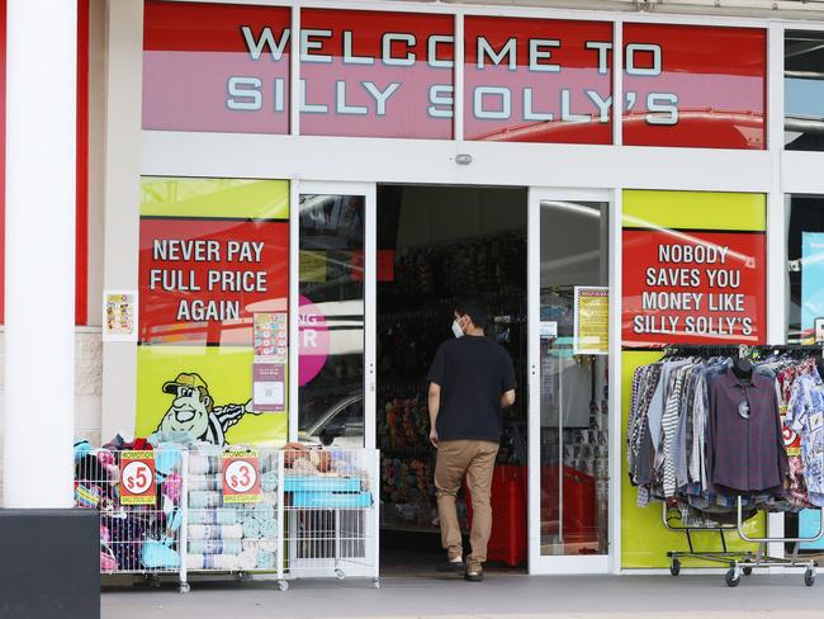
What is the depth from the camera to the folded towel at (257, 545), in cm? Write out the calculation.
Edge pixels: (242, 545), (277, 545)
True size across the line of sight: about 21.6 cm
Size in pixels = 277 - 242 = 35 px
Focal length: about 2710 px
Distance = focal length * true size / size in pixels = 2710 * 21.6 / 35 = 1672.5 cm
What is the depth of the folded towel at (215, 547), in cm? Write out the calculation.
Edge pixels: (188, 548), (242, 546)
True size across the line of sight: about 33.6 cm
Size in pixels = sqrt((242 - 188)^2 + (548 - 546)^2) = 54 px
Distance = focal length * true size / size in pixels = 2710 * 33.6 / 54 = 1686.2 cm
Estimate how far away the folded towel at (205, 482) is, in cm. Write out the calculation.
Edge pixels: (189, 482), (221, 482)
True size across the line of sight: about 20.3 cm
Size in pixels = 221 - 189 = 32 px
Distance = focal length * true size / size in pixels = 2710 * 20.3 / 32 = 1719.2 cm
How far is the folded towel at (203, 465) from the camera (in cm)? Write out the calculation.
Edge pixels: (189, 464), (221, 465)
True size across the line of sight: about 20.1 cm
Size in pixels = sqrt((221 - 189)^2 + (465 - 464)^2) = 32 px
Distance = focal length * true size / size in pixels = 2710 * 20.1 / 32 = 1702.2 cm
